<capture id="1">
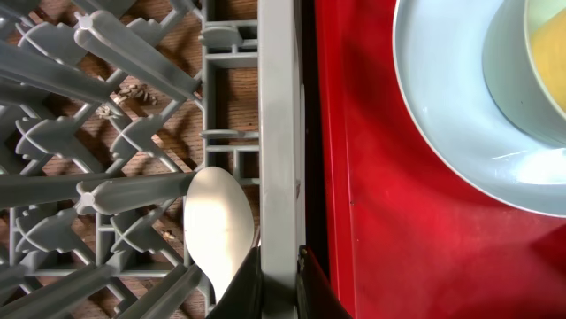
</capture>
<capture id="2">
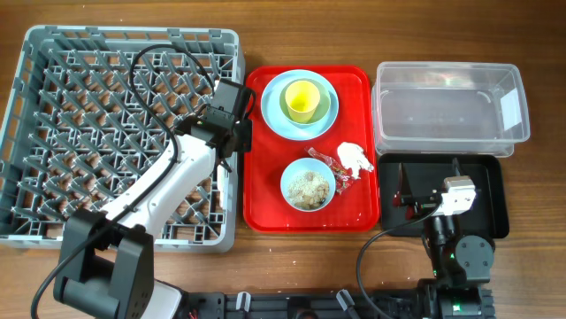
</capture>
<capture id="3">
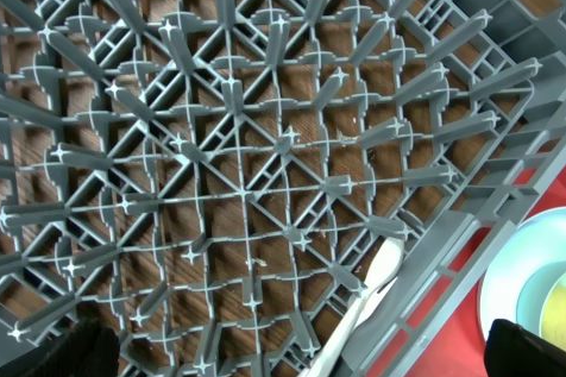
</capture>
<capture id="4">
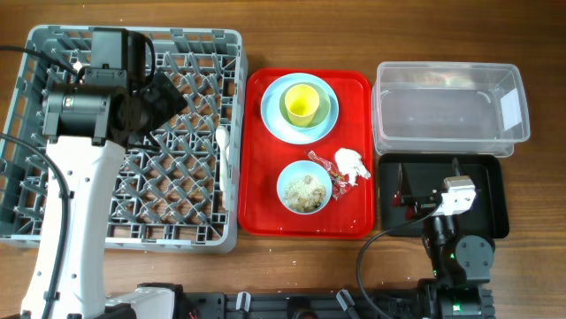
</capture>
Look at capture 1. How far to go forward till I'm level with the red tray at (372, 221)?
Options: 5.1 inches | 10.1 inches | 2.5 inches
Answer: 2.5 inches
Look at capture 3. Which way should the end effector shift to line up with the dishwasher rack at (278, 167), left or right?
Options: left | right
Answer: left
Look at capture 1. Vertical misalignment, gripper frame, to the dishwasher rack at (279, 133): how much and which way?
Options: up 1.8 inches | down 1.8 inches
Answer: up 1.8 inches
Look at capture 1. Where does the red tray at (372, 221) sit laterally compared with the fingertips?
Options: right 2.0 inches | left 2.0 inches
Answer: right 2.0 inches
